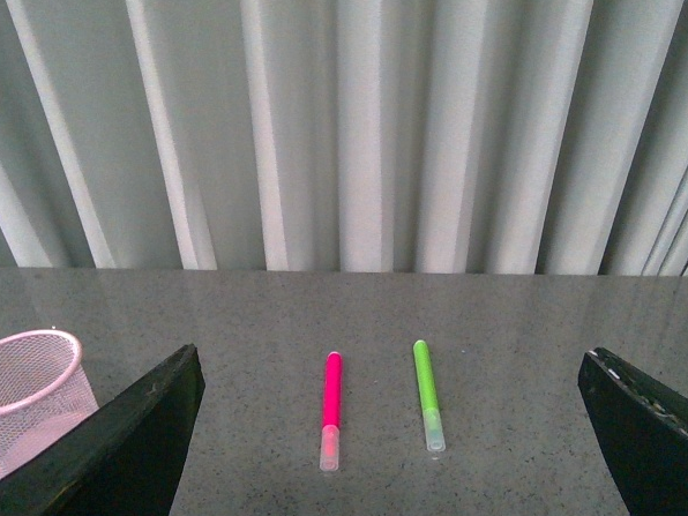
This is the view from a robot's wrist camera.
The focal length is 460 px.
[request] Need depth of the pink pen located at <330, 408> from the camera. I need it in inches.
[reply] 16.6 inches
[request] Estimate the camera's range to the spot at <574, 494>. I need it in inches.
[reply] 14.0 inches
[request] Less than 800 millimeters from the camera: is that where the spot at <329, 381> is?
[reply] yes
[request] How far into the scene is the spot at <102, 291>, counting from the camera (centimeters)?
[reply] 62.4 centimeters
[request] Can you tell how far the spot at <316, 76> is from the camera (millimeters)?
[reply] 571 millimeters
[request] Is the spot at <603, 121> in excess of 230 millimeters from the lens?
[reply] yes
